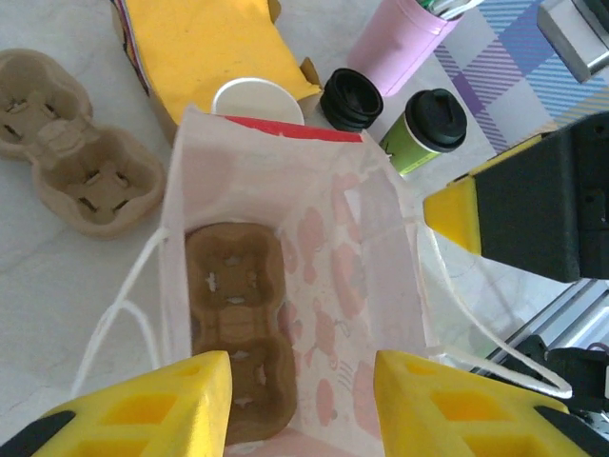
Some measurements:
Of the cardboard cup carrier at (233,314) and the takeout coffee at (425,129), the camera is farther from the takeout coffee.
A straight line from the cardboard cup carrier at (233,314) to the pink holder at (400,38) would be 42.9 cm long.
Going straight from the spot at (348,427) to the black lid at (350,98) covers 43.3 cm.
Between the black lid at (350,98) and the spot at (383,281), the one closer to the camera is the spot at (383,281).
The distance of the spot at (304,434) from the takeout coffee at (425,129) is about 36.9 cm.
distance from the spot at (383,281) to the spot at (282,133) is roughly 11.6 cm
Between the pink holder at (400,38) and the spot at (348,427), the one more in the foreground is the spot at (348,427).
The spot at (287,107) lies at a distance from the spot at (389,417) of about 32.9 cm.
